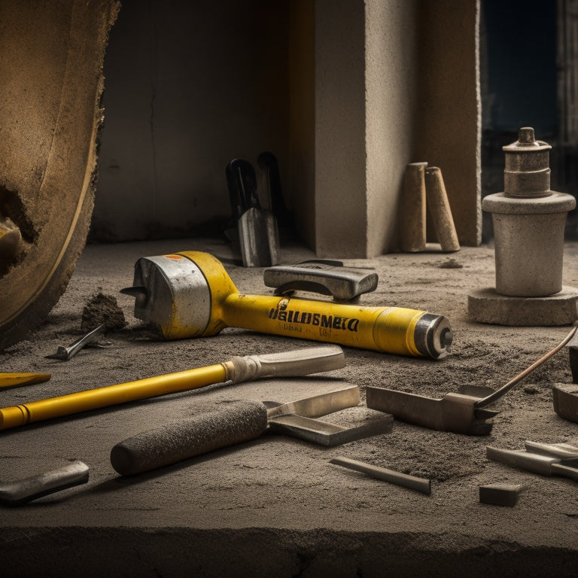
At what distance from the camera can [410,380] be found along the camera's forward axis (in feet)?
8.63

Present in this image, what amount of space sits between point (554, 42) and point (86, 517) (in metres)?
7.81

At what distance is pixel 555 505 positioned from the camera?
1.71 m

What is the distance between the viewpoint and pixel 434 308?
3705mm

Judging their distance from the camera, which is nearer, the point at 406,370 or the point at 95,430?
the point at 95,430

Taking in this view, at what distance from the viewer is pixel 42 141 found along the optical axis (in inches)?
132

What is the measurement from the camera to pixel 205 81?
5875mm

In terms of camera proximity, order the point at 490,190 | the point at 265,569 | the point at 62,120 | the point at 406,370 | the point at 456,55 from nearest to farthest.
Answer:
the point at 265,569 → the point at 406,370 → the point at 62,120 → the point at 456,55 → the point at 490,190

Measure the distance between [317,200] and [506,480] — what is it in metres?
3.53

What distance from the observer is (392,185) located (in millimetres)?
5387

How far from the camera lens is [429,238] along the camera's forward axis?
5723 mm

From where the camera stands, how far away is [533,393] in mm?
2475

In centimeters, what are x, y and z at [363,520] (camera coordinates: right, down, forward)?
(15, 45, 165)

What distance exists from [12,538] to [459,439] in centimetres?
107

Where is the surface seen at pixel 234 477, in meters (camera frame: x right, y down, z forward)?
(-0.12, 0.42, 1.87)

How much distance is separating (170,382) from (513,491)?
1095 millimetres

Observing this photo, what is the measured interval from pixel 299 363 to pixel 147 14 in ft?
12.6

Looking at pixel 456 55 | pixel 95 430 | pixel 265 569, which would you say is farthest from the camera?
pixel 456 55

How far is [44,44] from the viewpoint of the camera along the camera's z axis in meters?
3.30

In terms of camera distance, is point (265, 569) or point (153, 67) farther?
point (153, 67)

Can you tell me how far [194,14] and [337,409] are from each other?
415 cm

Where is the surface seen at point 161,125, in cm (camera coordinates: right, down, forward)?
(-88, -113, 586)

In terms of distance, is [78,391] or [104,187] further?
[104,187]
